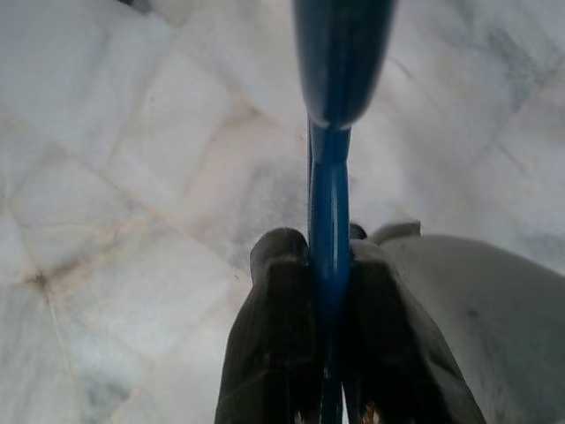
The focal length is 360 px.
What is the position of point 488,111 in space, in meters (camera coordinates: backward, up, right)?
(-0.617, 0.172, 0.349)

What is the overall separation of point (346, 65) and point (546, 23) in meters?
0.757

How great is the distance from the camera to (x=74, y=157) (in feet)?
2.093

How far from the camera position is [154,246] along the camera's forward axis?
638 millimetres

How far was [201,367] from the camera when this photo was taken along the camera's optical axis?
645 millimetres

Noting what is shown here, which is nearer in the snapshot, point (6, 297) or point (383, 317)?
point (383, 317)

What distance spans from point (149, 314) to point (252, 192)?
293mm

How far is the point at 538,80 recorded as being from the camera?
2.020 feet

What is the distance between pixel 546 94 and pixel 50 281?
3.092 feet

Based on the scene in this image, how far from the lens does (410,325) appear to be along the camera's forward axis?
6.3 cm

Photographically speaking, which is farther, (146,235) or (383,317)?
(146,235)

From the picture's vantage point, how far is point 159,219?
0.636 metres

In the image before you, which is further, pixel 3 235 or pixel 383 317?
pixel 3 235

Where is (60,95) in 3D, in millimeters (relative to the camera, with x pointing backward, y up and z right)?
(-635, 206, -402)

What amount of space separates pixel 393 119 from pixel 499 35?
23.2 cm

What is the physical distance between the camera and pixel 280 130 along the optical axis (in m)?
0.627

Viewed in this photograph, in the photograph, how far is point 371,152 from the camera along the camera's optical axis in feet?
2.042
